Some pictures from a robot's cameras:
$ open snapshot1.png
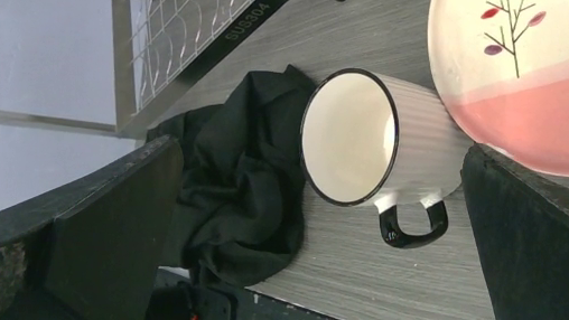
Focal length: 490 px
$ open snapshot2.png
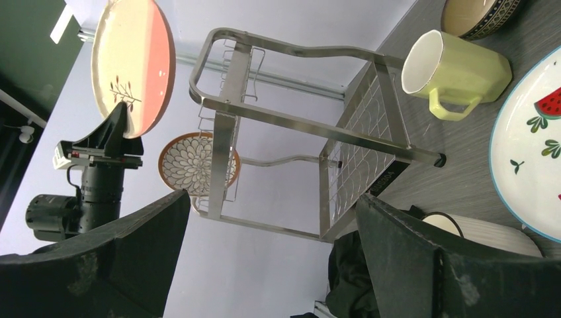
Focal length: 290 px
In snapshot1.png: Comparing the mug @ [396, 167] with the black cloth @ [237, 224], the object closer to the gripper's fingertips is the mug.
